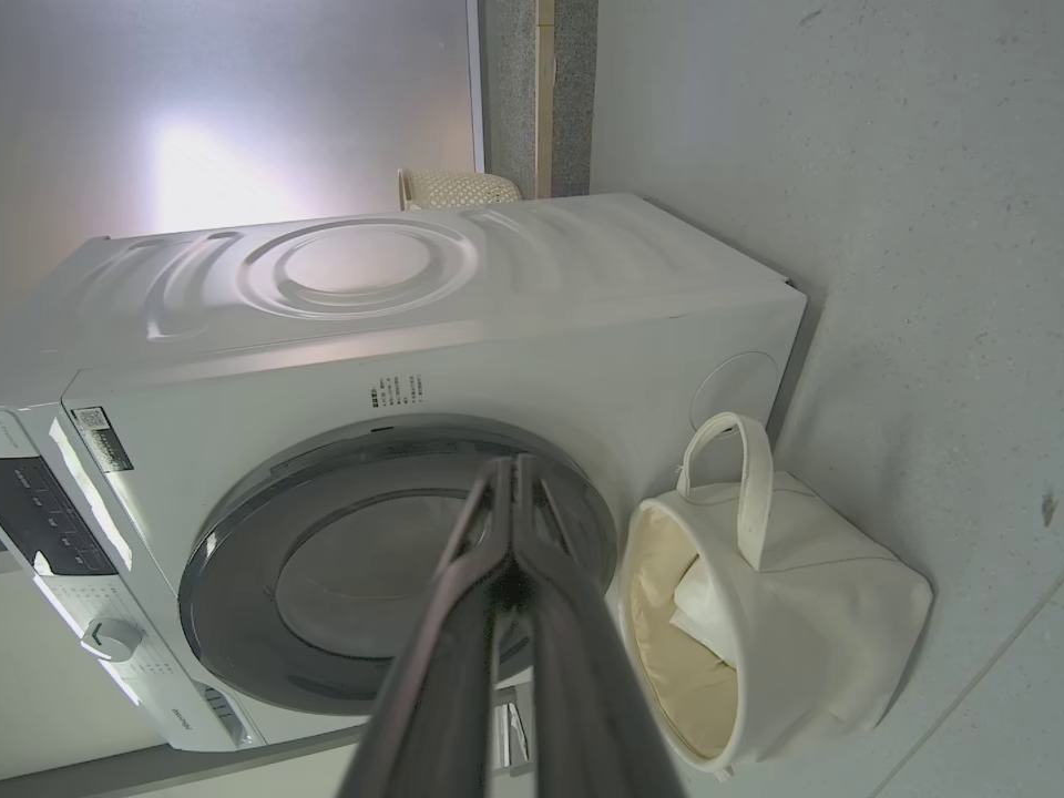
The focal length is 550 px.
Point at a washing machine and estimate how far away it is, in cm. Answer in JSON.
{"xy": [215, 425], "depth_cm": 46.4}
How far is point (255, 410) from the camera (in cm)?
46.6
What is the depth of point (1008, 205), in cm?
39.0
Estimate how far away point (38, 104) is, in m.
1.02
